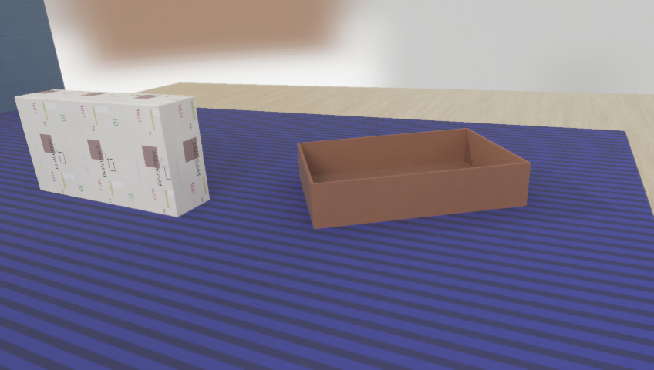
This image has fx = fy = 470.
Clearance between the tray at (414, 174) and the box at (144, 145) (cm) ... 7.5
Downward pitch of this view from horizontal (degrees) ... 21
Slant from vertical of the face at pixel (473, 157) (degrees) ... 0
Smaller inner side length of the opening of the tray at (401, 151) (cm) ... 10.0
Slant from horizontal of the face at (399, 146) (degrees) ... 90
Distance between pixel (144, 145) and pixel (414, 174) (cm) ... 19.1
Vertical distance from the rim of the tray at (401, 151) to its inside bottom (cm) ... 3.0
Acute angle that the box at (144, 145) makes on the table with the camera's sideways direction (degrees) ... 27
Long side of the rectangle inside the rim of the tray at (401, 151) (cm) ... 14.8
